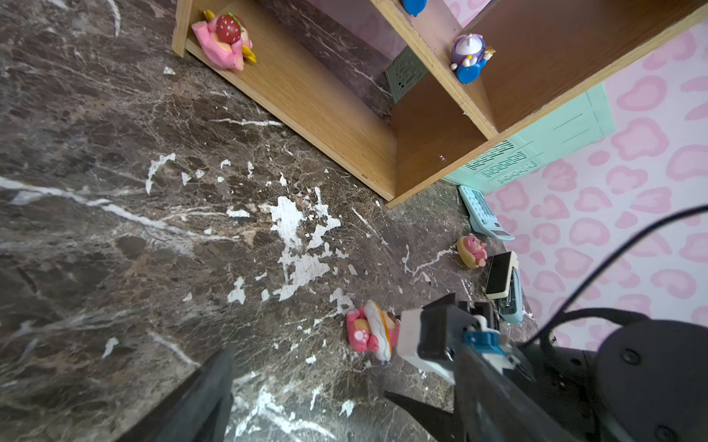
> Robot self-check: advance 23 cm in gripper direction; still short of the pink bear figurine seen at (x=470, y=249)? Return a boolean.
True
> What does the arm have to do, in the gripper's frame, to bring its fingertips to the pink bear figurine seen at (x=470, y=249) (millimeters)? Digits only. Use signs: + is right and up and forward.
[237, -171, 333]
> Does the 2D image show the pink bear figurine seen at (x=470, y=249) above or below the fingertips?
Above
